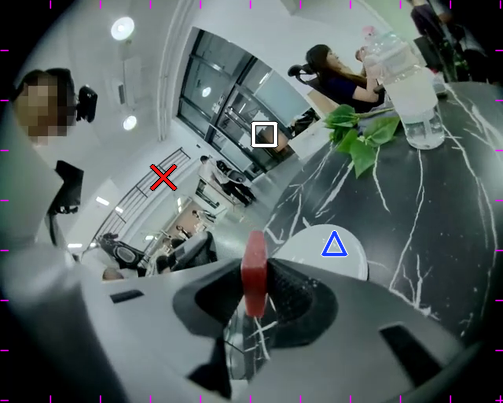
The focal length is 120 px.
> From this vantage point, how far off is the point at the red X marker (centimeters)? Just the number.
410
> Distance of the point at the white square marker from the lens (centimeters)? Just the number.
327
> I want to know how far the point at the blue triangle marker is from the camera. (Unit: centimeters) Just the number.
15
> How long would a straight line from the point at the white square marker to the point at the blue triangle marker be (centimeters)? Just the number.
373
